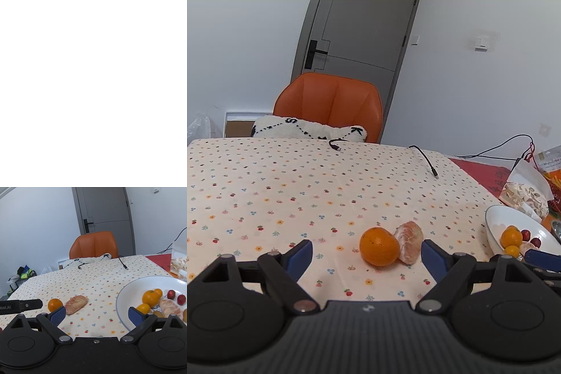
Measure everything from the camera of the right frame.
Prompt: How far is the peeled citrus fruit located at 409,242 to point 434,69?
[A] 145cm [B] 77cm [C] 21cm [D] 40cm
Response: [A] 145cm

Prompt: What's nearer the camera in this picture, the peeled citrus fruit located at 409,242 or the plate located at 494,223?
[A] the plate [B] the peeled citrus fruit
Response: [B] the peeled citrus fruit

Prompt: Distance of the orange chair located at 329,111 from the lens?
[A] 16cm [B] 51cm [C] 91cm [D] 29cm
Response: [C] 91cm

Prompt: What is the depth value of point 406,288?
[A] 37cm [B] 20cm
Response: [B] 20cm

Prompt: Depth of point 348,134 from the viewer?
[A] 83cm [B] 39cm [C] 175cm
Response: [A] 83cm

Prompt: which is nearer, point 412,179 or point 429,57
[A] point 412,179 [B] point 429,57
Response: [A] point 412,179

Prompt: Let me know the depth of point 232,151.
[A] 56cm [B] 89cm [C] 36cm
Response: [C] 36cm

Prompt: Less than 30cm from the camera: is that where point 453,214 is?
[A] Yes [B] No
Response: [B] No

